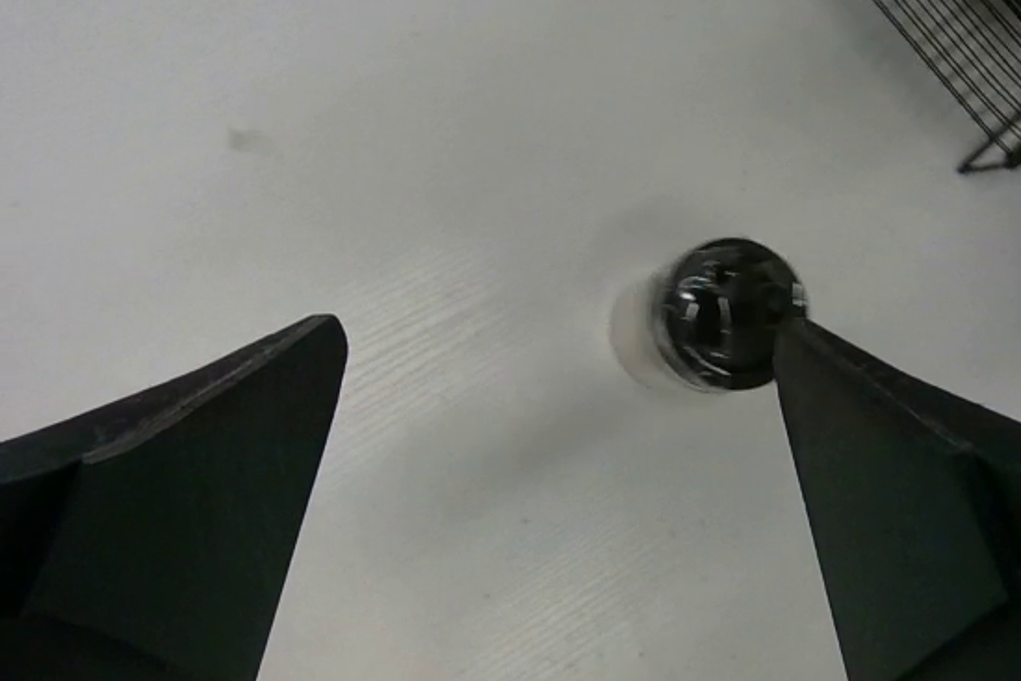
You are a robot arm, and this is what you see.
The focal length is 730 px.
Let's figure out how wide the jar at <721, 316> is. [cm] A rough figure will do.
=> 6 centimetres.
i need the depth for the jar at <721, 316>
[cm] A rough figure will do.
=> 29 centimetres.
